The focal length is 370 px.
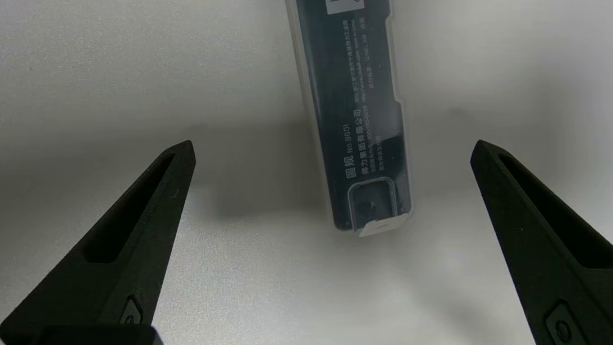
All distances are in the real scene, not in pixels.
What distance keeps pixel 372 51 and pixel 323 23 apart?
2.0 centimetres

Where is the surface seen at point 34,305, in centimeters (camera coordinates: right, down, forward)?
(-4.7, 2.3, 6.2)

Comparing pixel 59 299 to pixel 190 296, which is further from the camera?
pixel 190 296

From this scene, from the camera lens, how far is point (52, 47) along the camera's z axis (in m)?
0.125

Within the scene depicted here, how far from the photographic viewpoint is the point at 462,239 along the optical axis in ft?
0.582

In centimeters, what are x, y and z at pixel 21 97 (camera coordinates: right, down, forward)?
(-10.2, -2.7, 12.7)

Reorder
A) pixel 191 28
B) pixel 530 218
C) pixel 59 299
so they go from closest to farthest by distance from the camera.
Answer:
pixel 59 299
pixel 530 218
pixel 191 28

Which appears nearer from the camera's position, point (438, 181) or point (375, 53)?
point (375, 53)

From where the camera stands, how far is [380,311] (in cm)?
17.8

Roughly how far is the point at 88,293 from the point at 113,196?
3.34 inches

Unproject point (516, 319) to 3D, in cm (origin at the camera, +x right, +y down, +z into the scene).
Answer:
(11.3, 7.9, 19.7)

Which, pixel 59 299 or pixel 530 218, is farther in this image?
pixel 530 218

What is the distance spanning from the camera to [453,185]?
170mm

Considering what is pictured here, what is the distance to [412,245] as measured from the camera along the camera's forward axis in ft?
0.567

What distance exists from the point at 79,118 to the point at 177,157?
5.6cm

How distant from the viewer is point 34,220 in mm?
137

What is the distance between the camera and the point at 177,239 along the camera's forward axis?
0.488 feet

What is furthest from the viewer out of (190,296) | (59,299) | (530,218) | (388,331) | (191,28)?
(388,331)

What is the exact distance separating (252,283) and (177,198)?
70 mm

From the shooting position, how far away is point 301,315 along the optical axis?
0.554ft

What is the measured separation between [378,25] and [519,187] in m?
0.073

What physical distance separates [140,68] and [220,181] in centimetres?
5.2

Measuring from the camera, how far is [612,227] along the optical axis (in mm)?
193
